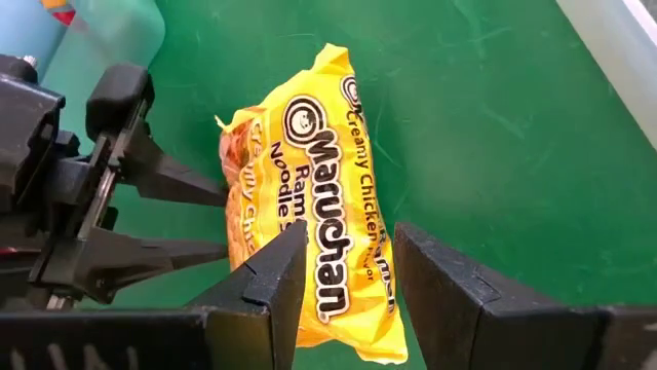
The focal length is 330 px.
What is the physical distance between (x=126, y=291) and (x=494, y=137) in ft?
1.06

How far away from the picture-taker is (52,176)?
17.8 cm

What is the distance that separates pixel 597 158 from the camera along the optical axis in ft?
0.42

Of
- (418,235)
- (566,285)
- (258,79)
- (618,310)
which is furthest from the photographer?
(258,79)

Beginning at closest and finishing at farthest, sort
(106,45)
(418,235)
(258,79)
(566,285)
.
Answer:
1. (418,235)
2. (566,285)
3. (258,79)
4. (106,45)

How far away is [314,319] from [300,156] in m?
0.07

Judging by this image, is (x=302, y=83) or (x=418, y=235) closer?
(x=418, y=235)

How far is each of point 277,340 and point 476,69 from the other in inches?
5.77

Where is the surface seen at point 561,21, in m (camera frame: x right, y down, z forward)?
(0.098, -0.069, 0.137)

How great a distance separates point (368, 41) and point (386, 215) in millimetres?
97

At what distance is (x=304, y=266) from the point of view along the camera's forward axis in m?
0.09

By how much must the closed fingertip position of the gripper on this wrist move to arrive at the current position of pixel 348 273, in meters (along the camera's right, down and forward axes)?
(-0.002, 0.017, 0.025)

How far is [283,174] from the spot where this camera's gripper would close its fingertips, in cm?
6.0

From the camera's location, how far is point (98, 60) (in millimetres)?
290

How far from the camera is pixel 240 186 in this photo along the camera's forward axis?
0.17 meters

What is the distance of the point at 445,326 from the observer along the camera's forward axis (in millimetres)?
74

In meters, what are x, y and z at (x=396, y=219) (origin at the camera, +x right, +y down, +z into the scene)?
(0.035, 0.017, 0.170)

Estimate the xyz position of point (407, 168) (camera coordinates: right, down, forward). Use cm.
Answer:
(4.0, -0.9, 16.9)

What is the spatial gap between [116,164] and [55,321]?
7.82 inches

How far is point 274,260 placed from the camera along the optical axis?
0.08m

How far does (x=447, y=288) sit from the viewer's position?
2.85 inches

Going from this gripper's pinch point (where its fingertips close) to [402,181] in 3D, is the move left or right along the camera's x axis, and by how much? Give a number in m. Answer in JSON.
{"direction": "right", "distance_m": 0.028}

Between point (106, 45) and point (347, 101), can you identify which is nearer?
point (347, 101)

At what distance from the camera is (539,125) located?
0.14 m

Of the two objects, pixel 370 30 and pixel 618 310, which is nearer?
pixel 618 310

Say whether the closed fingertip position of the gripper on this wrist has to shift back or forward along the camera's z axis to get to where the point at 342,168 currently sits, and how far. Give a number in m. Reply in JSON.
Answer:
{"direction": "forward", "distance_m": 0.034}

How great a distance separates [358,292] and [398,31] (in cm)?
13.5
